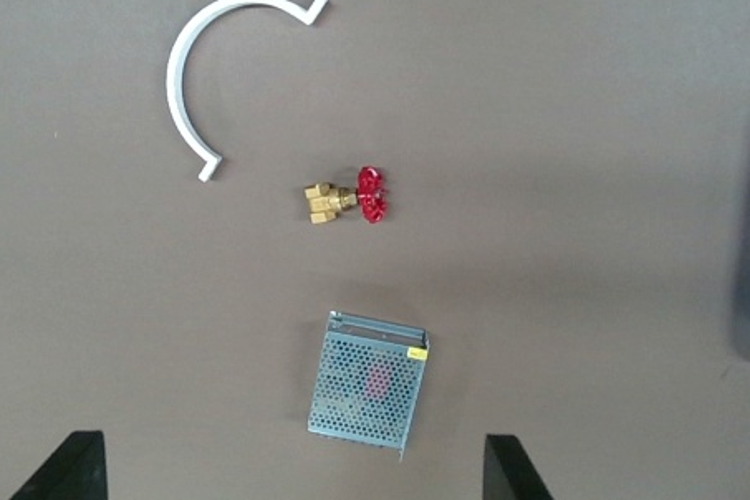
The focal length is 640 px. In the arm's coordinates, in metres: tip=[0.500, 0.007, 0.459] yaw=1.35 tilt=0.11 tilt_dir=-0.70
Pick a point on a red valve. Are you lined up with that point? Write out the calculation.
Red valve: at (371, 191)
Going straight down, the gripper lands at: (348, 205)
Offset right in the image ≈ 0.022 m
Offset up in the image ≈ 0.016 m
Image right, in the arm's axes = (cos(yaw), sin(yaw)) = (cos(1.35), sin(1.35)) = (0.219, 0.976)
Image up, in the arm's axes = (-sin(yaw), cos(yaw)) = (-0.976, 0.219)
Move = offset right × image right + offset up × image up = 0.022 × (0.219, 0.976) + 0.016 × (-0.976, 0.219) = (-0.011, 0.025) m
Target = tip + move = (0.500, 0.007) + (-0.011, 0.025) = (0.489, 0.032) m
Length of the move = √((-0.011)² + 0.025²) = 0.027 m
Lined up (within 0.02 m)? 0.027 ≥ 0.02, so no
